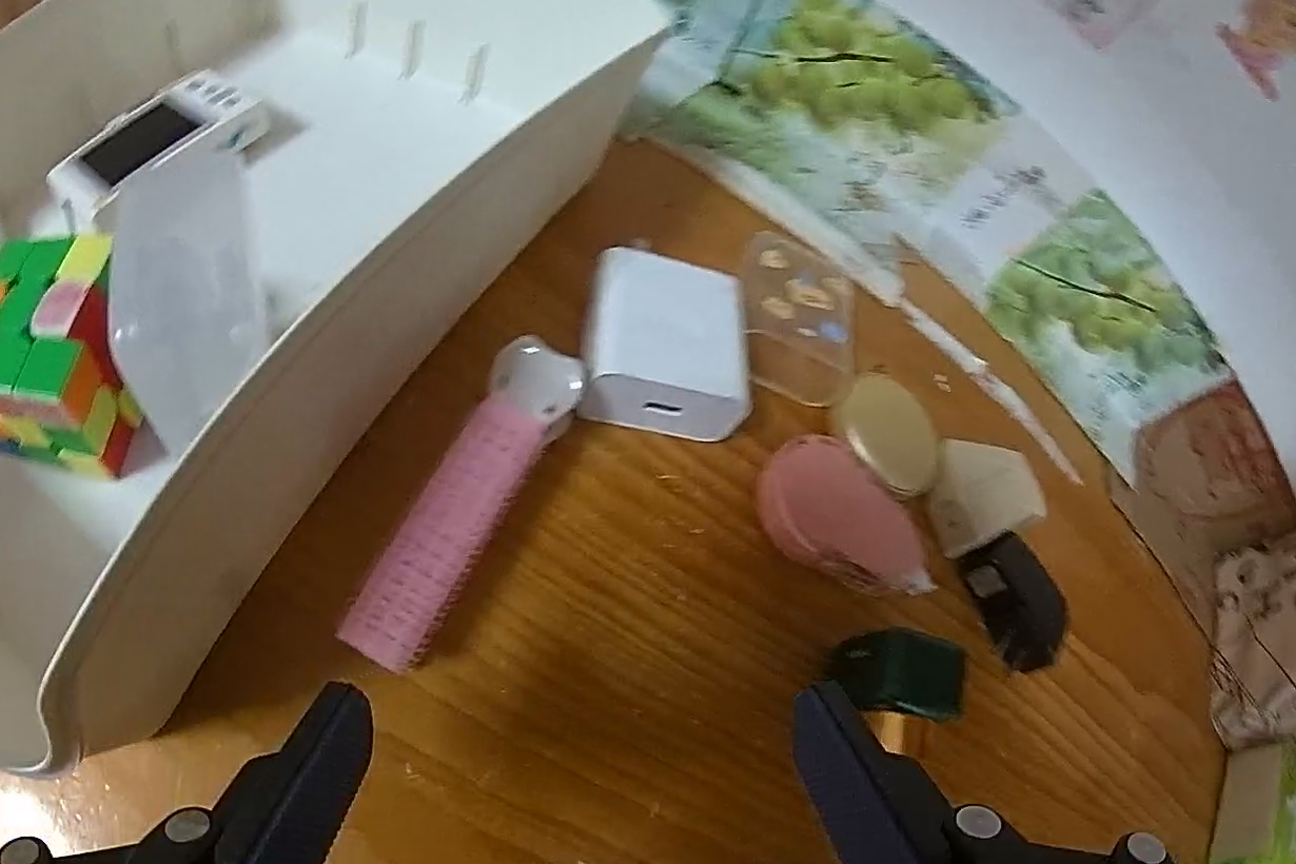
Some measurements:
| the colour cube @ [37, 344] distance to camera | 12.5 centimetres |
| gripper opening for the pink roller @ [448, 512] | 2.3 centimetres |
| direct distance the white bin @ [385, 259]–the pink roller @ [448, 512] | 7.2 centimetres |
| the white charger @ [669, 344] distance from lens | 20.3 centimetres |
